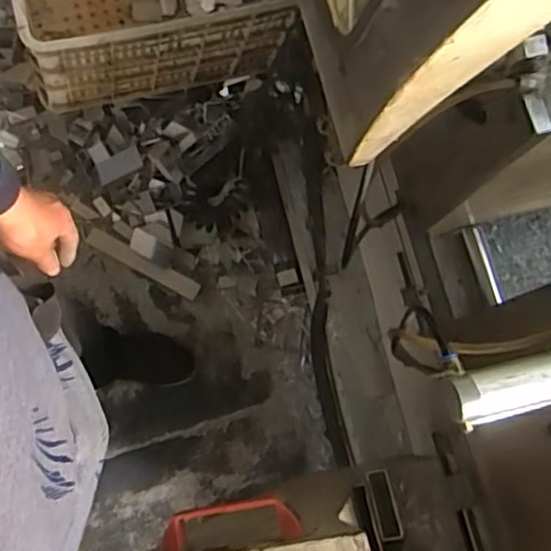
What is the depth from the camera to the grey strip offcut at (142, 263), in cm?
142.0
